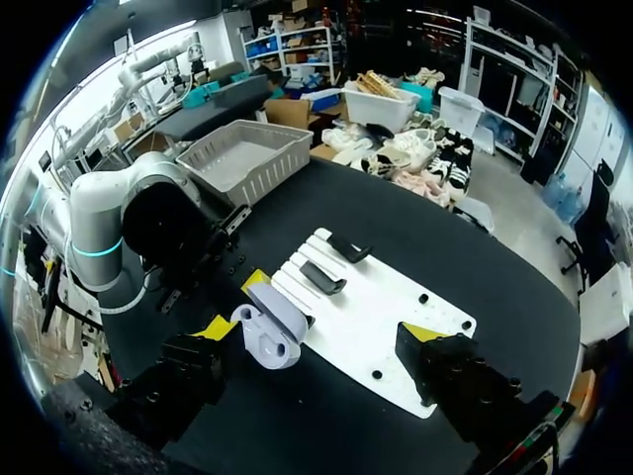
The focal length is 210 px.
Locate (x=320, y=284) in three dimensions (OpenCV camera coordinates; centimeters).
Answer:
(0.0, 4.7, 27.0)

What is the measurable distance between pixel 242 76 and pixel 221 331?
3699 millimetres

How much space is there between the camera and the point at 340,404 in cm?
20.6

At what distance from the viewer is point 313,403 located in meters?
0.210

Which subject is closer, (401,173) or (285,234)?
(285,234)

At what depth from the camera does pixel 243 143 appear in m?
0.591

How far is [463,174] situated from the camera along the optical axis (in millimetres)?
666

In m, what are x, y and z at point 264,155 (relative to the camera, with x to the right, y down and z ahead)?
(-0.157, -0.257, 0.526)

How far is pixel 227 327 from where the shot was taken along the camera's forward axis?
9.0 centimetres

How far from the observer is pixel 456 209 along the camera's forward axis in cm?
110.7

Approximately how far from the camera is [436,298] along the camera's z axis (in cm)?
26.2

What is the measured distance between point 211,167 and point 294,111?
1.057 m

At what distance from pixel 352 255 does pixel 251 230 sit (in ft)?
0.647

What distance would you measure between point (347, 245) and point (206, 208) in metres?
0.344

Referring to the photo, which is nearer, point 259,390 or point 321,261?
point 259,390

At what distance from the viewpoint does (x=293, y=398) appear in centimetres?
21.5

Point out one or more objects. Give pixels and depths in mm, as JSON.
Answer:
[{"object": "white board", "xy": [381, 317], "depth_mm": 258}]

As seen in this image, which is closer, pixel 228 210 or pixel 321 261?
pixel 321 261
